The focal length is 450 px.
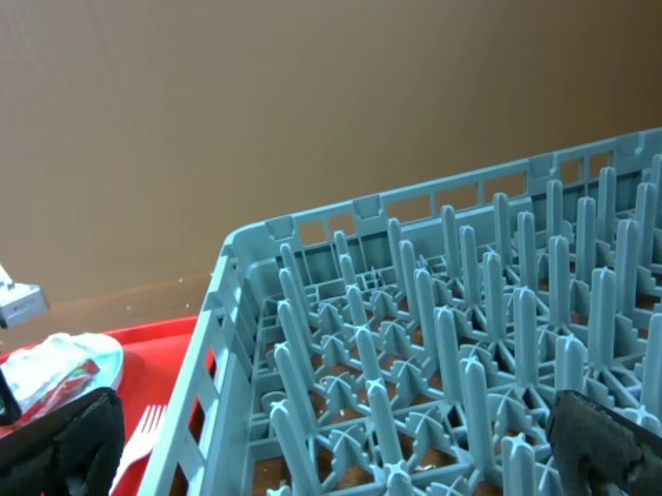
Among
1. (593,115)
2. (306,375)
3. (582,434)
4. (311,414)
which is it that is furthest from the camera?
(593,115)

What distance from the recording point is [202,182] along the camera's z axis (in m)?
0.594

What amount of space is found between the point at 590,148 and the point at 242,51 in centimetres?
40.8

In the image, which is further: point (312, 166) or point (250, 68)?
point (312, 166)

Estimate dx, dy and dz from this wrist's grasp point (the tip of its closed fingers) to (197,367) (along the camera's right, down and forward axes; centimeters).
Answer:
(-8.4, 4.0, 18.5)

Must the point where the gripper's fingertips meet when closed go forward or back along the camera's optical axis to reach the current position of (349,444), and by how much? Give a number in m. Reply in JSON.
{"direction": "forward", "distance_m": 0.193}

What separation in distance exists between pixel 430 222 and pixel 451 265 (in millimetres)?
54

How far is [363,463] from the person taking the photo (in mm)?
287

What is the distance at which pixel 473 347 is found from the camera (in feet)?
1.096

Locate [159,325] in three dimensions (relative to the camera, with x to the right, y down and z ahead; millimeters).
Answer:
(-192, 87, 501)

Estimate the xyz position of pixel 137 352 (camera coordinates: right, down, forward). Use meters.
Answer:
(-0.208, 0.112, 0.482)

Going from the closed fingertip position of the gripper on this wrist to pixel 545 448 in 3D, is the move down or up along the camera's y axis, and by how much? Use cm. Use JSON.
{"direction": "down", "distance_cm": 8.5}

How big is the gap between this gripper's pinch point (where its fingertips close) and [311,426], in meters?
0.239

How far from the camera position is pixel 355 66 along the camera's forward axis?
21.33 inches

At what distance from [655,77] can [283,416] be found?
62.3cm

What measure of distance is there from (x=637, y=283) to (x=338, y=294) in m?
0.278

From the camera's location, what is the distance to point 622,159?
0.475 meters

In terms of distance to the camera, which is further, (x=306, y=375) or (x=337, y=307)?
(x=337, y=307)

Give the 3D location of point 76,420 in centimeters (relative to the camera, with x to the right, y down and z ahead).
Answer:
(-4.5, 3.1, 7.9)

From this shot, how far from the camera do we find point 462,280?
450 millimetres

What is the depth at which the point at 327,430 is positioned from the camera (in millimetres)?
314

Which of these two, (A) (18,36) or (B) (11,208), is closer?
(A) (18,36)

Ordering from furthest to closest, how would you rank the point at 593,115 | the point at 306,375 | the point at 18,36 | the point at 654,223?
the point at 593,115
the point at 18,36
the point at 654,223
the point at 306,375

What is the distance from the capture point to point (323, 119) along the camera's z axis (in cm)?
56.6

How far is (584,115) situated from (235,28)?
45.2cm

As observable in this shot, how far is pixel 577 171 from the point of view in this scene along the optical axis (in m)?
0.482

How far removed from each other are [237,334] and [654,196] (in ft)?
1.312
